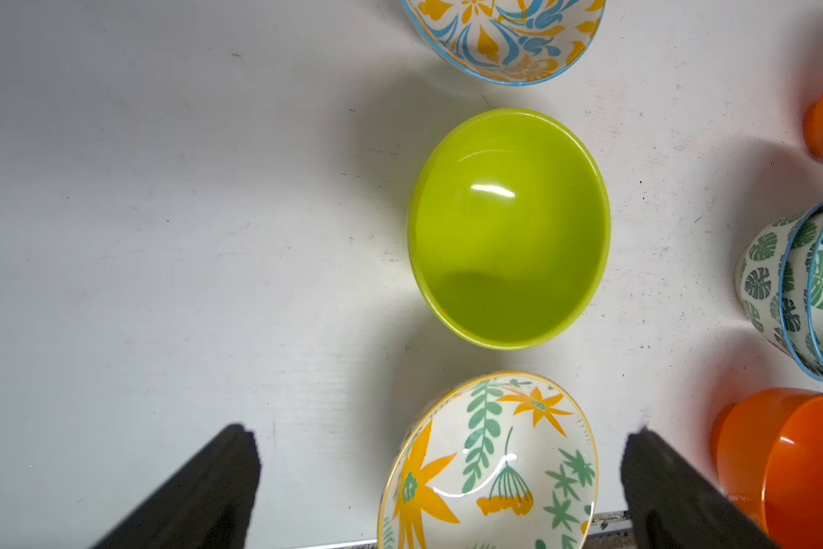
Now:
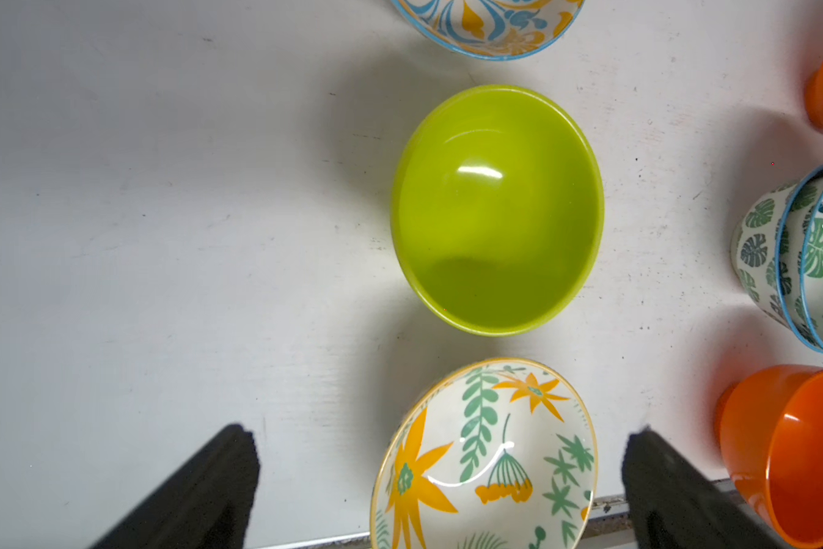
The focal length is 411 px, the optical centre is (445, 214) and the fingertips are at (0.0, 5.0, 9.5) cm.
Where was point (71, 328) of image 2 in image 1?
[90, 328]
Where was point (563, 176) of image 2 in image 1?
[572, 198]
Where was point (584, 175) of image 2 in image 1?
[592, 198]
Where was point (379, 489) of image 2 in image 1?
[387, 496]
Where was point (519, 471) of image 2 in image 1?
[520, 484]
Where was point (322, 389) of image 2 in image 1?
[332, 396]
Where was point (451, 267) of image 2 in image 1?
[461, 281]
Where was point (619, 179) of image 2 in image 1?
[624, 201]
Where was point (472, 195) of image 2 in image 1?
[484, 212]
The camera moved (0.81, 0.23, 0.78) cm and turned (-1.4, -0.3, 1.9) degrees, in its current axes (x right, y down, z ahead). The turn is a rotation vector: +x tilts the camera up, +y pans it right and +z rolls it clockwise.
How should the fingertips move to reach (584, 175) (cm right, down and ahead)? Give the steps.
In image 1: (592, 198)
Lens distortion: small
With the camera's turn undone = (592, 198) rotated by (1.4, 0.3, -1.9) degrees = (594, 183)
Parallax in x = 594 - 584 = 10 px
Pixels from centre = 594 - 445 = 149 px
Depth = (focal length * move right - pixels from centre * move ahead) / parallax = (411 * 0.81 - 149 * 0.78) / 10 = (332.91 - 116.22) / 10 = 216.69 / 10 = 21.7 cm
Right of the camera ~ 7.3 cm
Down from the camera ~ -1.9 cm
From the fingertips = (right, down, depth) - fingertips = (7.3, -1.9, 21.7) - (0.0, 5.0, 9.5) = (7.3, -6.9, 12.2) cm
Between the fingers? no
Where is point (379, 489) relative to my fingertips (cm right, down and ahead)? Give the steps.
In image 1: (387, 496)
Lens distortion: small
With the camera's turn undone = (387, 496) rotated by (1.4, 0.3, -1.9) degrees = (399, 483)
Parallax in x = 399 - 379 = 20 px
Pixels from centre = 399 - 445 = -46 px
Depth = (focal length * move right - pixels from centre * move ahead) / parallax = (411 * 0.81 - (-46) * 0.78) / 20 = (332.91 - (-35.88)) / 20 = 368.79 / 20 = 18.4 cm
Right of the camera ~ -3.0 cm
Down from the camera ~ 11.5 cm
From the fingertips = (right, down, depth) - fingertips = (-3.0, 11.5, 18.4) - (0.0, 5.0, 9.5) = (-3.0, 6.5, 8.9) cm
Between the fingers? no
